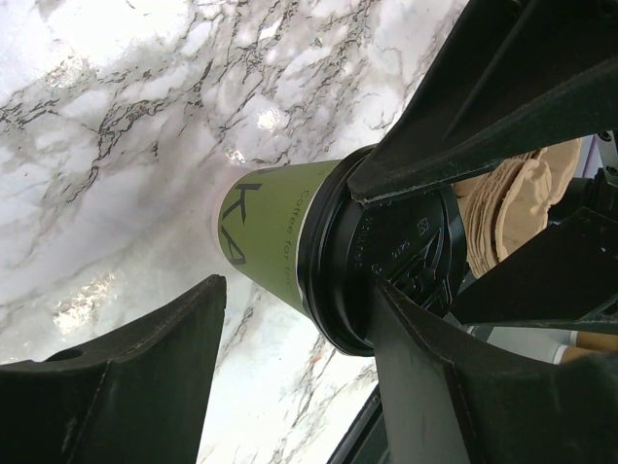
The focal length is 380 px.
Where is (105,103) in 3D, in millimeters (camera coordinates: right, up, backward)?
(-96, 61, -180)

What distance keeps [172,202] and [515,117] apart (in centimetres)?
17.2

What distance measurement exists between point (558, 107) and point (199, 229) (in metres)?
0.18

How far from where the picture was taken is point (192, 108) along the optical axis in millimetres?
207

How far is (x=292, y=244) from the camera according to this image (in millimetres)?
144

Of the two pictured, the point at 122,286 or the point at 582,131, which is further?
the point at 122,286

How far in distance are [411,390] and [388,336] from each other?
24 mm

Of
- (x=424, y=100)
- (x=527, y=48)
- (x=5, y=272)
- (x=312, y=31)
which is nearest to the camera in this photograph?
(x=527, y=48)

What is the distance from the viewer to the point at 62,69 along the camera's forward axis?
6.60 inches

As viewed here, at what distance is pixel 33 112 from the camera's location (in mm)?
163

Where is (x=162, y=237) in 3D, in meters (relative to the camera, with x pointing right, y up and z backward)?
(-0.080, -0.003, -0.208)

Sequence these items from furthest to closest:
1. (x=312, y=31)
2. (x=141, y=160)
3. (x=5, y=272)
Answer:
(x=312, y=31)
(x=141, y=160)
(x=5, y=272)

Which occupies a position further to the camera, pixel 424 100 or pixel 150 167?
pixel 150 167

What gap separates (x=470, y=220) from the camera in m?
0.33

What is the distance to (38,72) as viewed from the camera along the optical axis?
16.2 centimetres

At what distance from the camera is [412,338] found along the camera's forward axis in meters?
0.09

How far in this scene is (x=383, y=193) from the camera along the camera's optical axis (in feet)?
0.40

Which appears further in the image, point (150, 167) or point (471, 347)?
point (150, 167)

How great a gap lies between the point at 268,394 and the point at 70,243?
16.8cm

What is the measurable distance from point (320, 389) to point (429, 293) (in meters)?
0.18

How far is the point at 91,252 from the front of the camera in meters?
0.19

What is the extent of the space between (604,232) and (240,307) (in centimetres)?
19.8

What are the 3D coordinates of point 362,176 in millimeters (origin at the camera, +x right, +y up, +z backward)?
(18, 19, -128)
